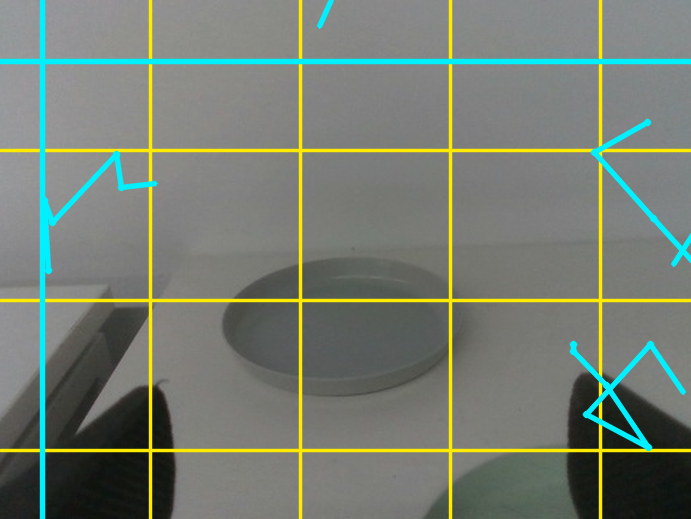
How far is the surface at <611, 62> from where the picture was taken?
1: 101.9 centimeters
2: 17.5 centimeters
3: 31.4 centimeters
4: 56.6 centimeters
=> 4: 56.6 centimeters
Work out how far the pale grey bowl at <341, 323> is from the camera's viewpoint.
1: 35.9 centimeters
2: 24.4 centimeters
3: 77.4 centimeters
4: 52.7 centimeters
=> 4: 52.7 centimeters
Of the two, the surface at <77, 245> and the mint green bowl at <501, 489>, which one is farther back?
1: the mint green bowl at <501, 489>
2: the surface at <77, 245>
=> 2: the surface at <77, 245>
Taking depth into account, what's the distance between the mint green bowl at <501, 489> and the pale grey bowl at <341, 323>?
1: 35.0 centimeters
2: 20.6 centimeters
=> 2: 20.6 centimeters
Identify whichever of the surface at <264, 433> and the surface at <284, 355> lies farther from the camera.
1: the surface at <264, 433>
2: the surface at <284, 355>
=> 2: the surface at <284, 355>
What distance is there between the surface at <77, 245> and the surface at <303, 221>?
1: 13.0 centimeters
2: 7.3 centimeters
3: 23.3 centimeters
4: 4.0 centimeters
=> 3: 23.3 centimeters
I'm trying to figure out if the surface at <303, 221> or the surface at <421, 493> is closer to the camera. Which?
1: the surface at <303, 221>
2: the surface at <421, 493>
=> 2: the surface at <421, 493>
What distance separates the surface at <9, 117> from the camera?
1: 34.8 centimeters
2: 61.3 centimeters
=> 2: 61.3 centimeters
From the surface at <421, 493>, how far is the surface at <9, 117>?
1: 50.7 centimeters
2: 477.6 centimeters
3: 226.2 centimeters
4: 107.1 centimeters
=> 1: 50.7 centimeters
